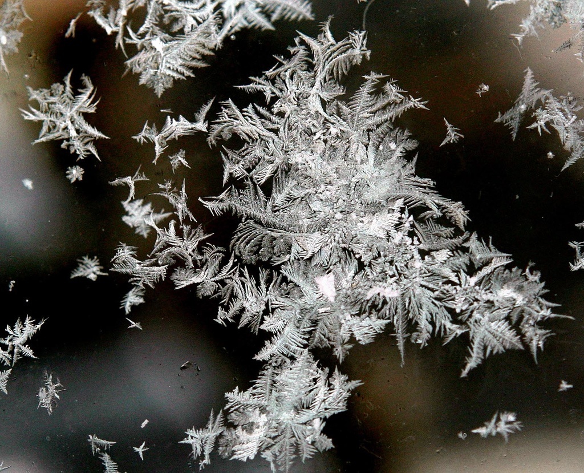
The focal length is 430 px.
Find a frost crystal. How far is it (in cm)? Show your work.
Position in the image: (66, 116)
Edges: (46, 89), (97, 158)
Size in pixels = √((97 - 46)² + (158 - 89)²) = 86 px
Physical size ≈ 1.2 cm
Depth = focal length × physical size / size in pixels = 430 × 1.2 / 86 = 6.0 cm
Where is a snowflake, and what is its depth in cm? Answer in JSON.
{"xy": [88, 269], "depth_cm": 5.9}
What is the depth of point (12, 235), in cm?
5.9
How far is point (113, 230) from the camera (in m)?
0.059
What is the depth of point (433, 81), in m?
0.056
